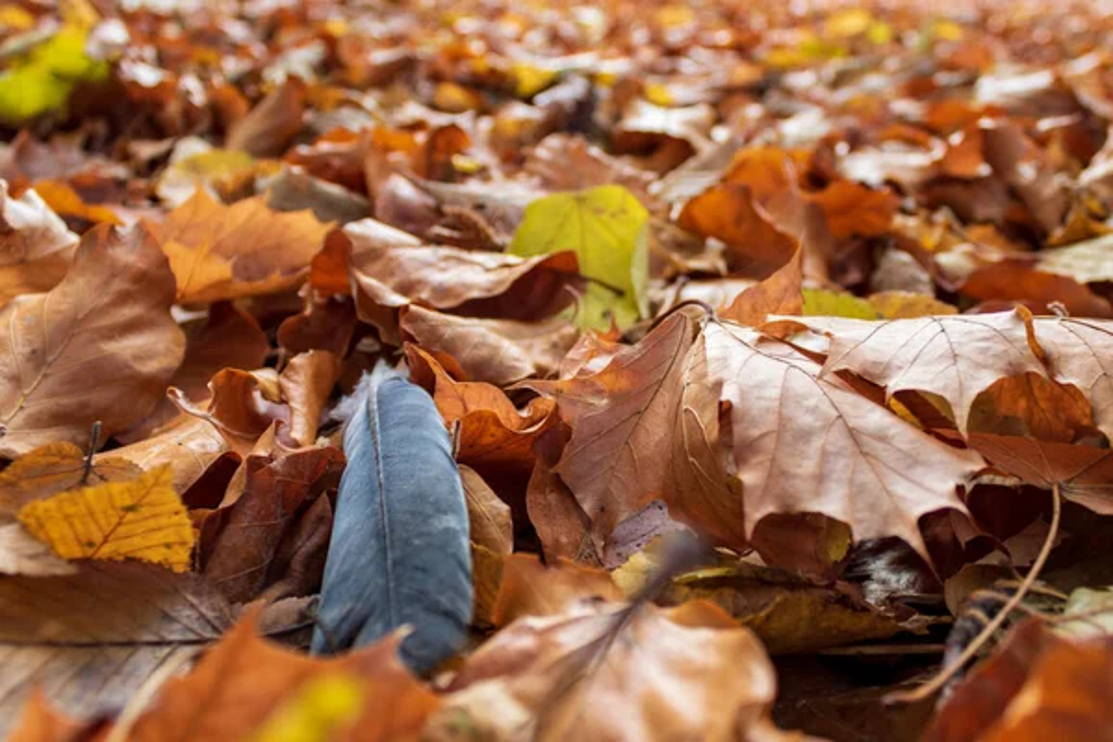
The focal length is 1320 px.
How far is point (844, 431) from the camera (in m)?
0.515
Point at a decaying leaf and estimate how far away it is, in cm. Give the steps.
Location: (238, 247)
Edges: (164, 249), (323, 243)
Size in the image = sqrt((323 - 164)^2 + (249 - 243)^2) = 159 px
True size: about 9.2 cm
Distance = focal length * true size / size in the image = 1320 * 9.2 / 159 = 76.4 cm
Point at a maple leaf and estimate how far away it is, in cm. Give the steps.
Location: (837, 442)
Edges: (692, 364), (963, 509)
Size in the image = sqrt((963 - 692)^2 + (509 - 364)^2) = 307 px
True size: about 11.8 cm
Distance = focal length * true size / size in the image = 1320 * 11.8 / 307 = 50.7 cm
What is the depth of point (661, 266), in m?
0.828
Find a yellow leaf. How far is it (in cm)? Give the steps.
Location: (117, 522)
Edges: (19, 520), (190, 524)
Size in the image = sqrt((190 - 19)^2 + (524 - 520)^2) = 171 px
True size: about 6.3 cm
Distance = focal length * true size / size in the image = 1320 * 6.3 / 171 = 48.6 cm
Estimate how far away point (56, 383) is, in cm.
61.7
